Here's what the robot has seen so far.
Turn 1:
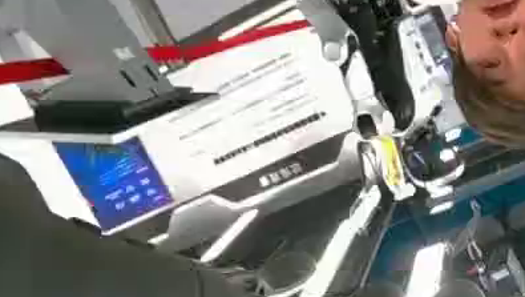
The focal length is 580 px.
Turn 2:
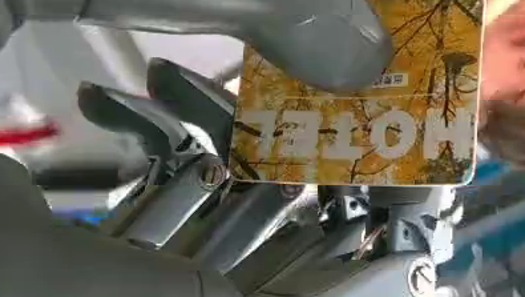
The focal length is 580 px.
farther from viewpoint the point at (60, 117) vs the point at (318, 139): The point at (60, 117).
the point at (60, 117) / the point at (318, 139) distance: 1.42m.
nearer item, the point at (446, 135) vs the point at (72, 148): The point at (446, 135).
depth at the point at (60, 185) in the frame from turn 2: 1.52m.
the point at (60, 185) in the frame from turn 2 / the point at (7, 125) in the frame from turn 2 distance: 0.18m.
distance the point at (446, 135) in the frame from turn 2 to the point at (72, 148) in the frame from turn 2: 1.45m.
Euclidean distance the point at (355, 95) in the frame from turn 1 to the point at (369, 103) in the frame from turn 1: 0.05m.
